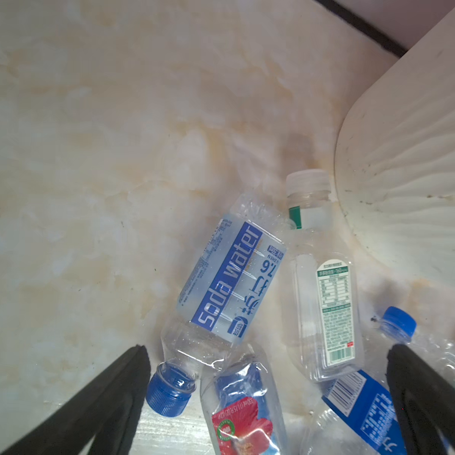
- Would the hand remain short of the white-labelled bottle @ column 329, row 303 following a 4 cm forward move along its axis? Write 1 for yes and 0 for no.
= 1
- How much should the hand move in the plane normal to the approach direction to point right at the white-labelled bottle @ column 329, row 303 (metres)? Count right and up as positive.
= 0.053, -0.061
